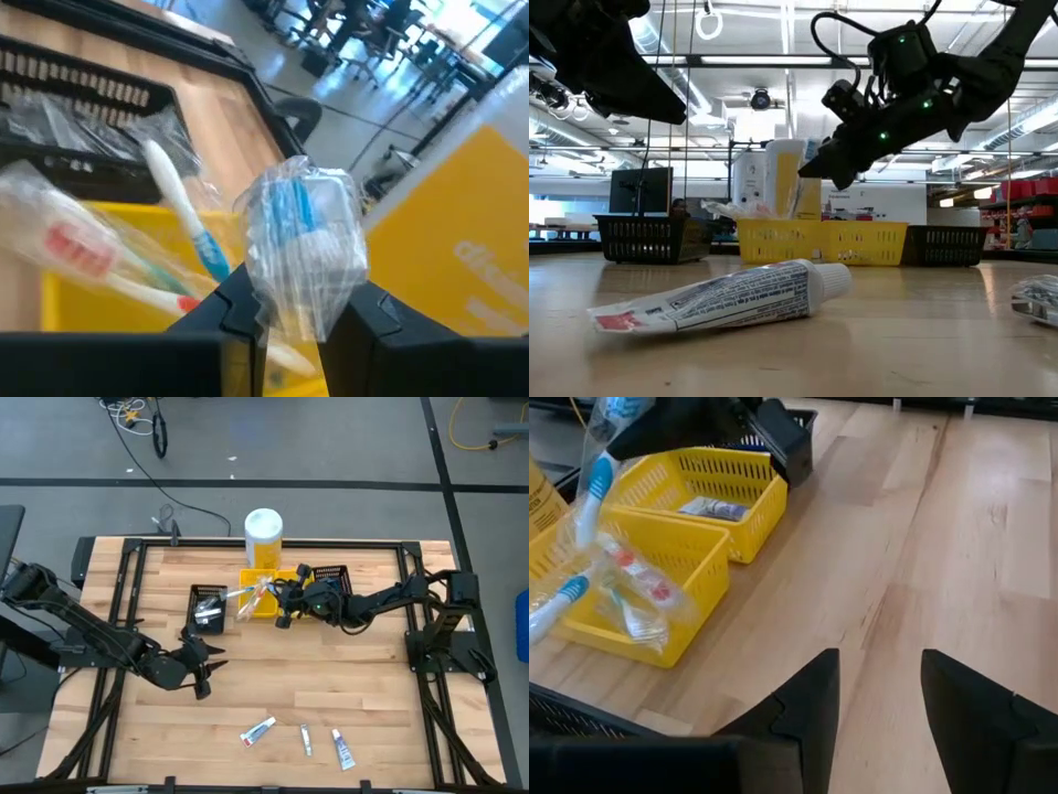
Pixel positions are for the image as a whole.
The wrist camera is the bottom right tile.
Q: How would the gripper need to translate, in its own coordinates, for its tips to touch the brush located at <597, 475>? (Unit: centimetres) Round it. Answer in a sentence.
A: 17 centimeters left, 5 centimeters up and 15 centimeters forward to get there.
